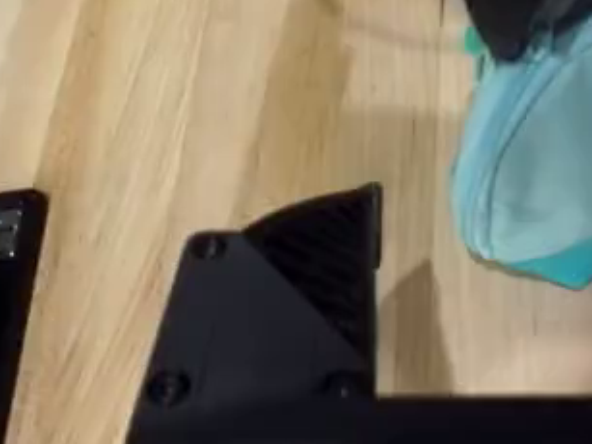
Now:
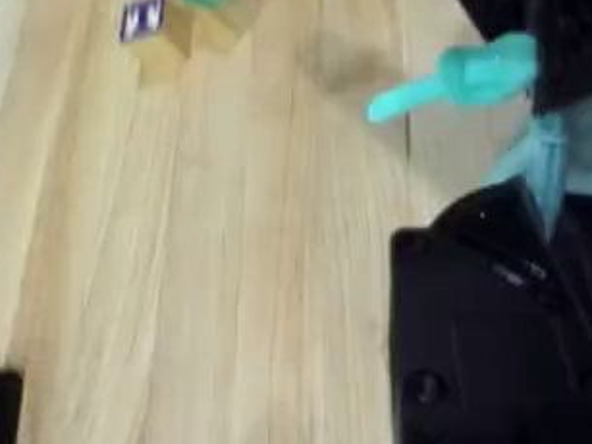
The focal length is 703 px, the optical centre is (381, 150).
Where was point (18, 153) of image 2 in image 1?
out of view
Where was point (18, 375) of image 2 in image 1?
[44, 197]
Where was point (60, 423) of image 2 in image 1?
[82, 245]
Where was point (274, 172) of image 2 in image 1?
[305, 32]
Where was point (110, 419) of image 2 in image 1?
[129, 245]
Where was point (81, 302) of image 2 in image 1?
[108, 138]
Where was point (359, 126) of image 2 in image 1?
out of view
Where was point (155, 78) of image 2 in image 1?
out of view
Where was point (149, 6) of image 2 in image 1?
out of view
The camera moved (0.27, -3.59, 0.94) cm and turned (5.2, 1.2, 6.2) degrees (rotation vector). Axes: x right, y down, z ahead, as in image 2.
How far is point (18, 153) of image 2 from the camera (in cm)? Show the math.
Same point in image 1: out of view, so can't triangulate
Depth by eye ≈ 44.6 cm
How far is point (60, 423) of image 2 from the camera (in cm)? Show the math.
Same point in image 1: (82, 245)
Lens distortion: small
Without the rotation = (82, 245) rotated by (-5.2, -1.2, -6.2) degrees = (75, 346)
Shift in y = 346 − 423 = -77 px
Pixels from centre = 346 − 150 = 196 px
Depth = (focal length × move down − pixels from centre × move ahead) ÷ shift = (703 × (-3.59) − 196 × 0.94) ÷ (-77) = (-2523.77 − 184.24) ÷ (-77) = -2708.01 ÷ (-77) = 35.2 cm
